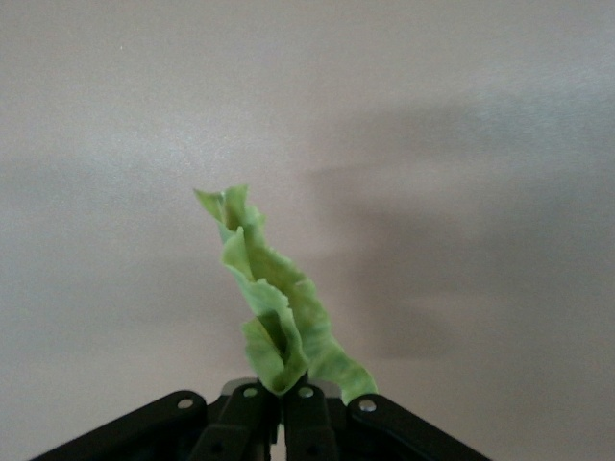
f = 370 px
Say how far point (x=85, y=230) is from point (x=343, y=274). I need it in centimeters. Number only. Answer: 18.6
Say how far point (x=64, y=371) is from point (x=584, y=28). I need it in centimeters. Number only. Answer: 43.0
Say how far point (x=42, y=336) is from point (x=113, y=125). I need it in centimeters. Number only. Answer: 17.5
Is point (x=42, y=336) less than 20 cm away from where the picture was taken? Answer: No
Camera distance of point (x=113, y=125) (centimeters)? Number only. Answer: 24.5
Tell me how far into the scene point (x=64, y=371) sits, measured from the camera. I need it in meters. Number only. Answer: 0.292
